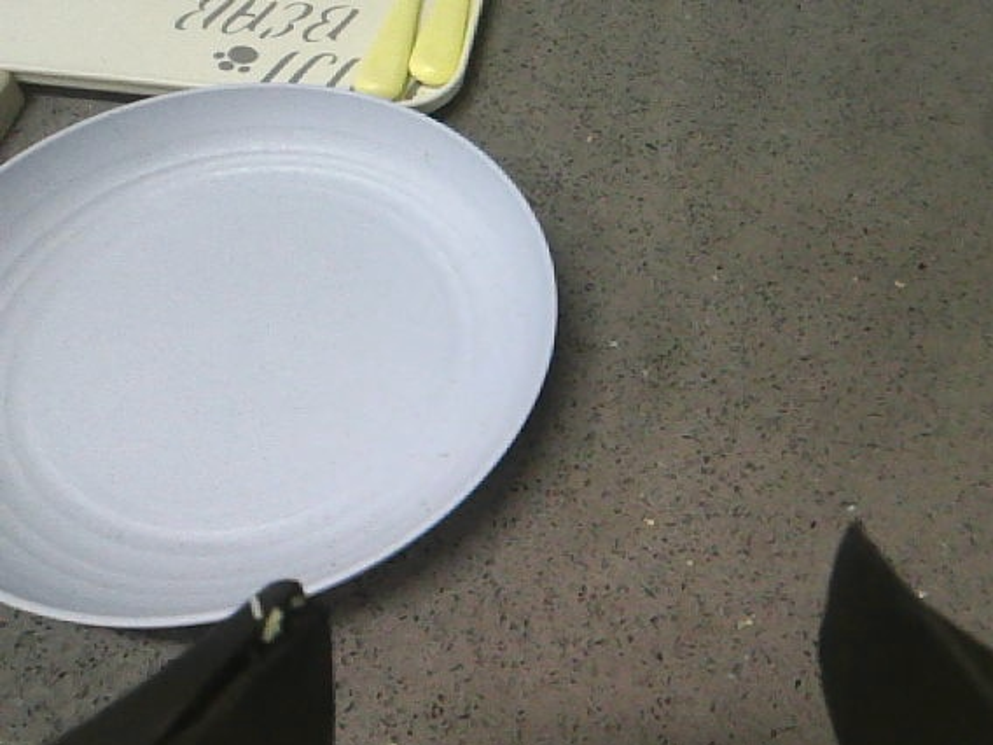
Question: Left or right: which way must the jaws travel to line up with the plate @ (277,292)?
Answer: left

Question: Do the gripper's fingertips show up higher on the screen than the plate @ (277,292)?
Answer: no

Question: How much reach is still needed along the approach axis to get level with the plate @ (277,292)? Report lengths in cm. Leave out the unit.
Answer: 23.0

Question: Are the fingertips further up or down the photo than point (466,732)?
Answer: up

